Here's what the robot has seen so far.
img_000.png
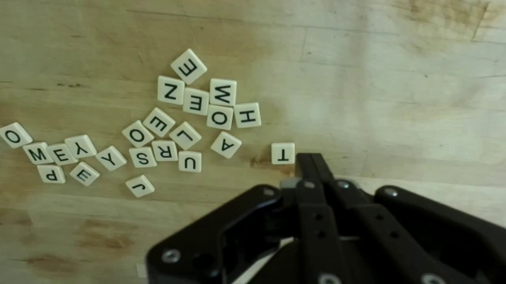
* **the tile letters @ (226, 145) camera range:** 0.23 meters
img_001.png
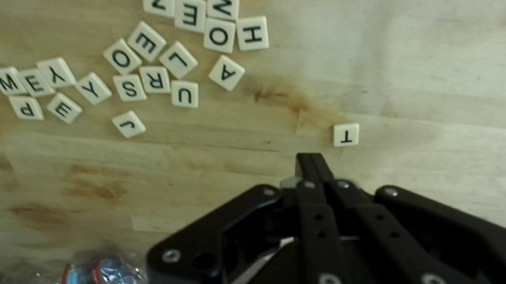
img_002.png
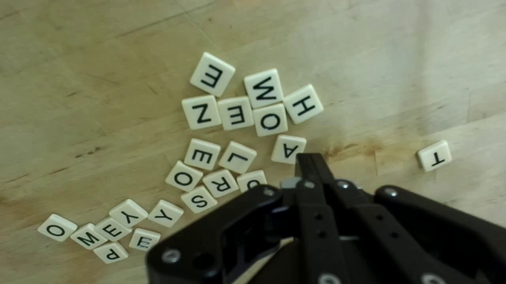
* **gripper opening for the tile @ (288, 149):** 0.02 meters
